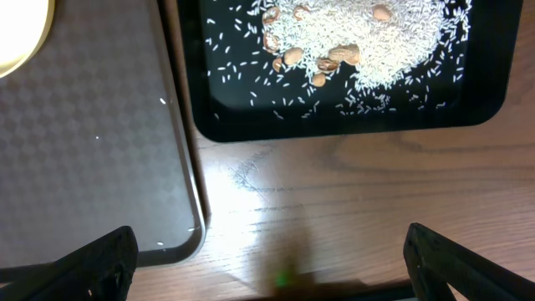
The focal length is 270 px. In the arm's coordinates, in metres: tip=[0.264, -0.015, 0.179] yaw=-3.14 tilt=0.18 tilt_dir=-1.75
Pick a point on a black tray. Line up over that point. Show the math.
Black tray: at (244, 122)
Spot straight below the gripper: (260, 145)
Gap right in the image ≈ -0.016 m
Gap up in the image ≈ 0.016 m
Image right, in the arm's axes = (cos(yaw), sin(yaw)) = (cos(-3.14), sin(-3.14)) = (-1.000, -0.002)
Image up, in the arm's axes = (-sin(yaw), cos(yaw)) = (0.002, -1.000)
Move = gap right * image right + gap up * image up = -0.016 * (-1.000, -0.002) + 0.016 * (0.002, -1.000) = (0.016, -0.016) m
Goal = tip + move = (0.264, -0.015) + (0.016, -0.016) = (0.280, -0.031) m
Distance to move = sqrt(0.016^2 + (-0.016)^2) = 0.023 m
Lined up already (within 0.02 m)? 0.023 >= 0.02, so no
